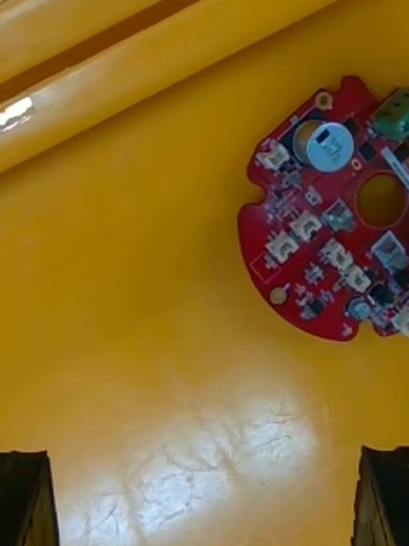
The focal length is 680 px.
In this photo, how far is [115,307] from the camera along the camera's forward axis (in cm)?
25.1

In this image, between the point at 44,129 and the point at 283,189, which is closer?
the point at 44,129

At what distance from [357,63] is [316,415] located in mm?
137

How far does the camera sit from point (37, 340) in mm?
253

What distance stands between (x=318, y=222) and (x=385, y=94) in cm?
5.2

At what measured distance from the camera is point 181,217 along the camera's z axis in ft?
0.788

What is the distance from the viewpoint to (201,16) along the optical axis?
0.154 m

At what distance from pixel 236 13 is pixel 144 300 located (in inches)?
4.85

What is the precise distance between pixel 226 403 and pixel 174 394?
0.067 feet

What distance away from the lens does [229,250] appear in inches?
9.73

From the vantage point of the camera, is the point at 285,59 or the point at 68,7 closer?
the point at 68,7

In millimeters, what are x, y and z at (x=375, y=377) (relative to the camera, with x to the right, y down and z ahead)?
(66, 39, 275)

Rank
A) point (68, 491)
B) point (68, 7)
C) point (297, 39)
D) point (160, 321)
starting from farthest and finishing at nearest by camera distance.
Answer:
point (68, 491) → point (160, 321) → point (297, 39) → point (68, 7)

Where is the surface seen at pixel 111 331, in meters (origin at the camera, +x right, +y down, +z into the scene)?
(-0.034, 0.020, 0.255)

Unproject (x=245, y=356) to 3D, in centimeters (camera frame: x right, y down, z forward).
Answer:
(1.5, 3.0, 26.5)

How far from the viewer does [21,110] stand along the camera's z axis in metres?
0.159

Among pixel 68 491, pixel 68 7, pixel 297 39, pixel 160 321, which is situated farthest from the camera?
pixel 68 491

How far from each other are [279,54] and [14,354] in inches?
5.59

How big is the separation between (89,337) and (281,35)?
0.417 feet

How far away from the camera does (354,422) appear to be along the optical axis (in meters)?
0.282

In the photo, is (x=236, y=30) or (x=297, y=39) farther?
(x=297, y=39)

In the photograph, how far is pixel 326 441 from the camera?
0.284 m

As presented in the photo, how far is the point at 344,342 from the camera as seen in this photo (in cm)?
26.7
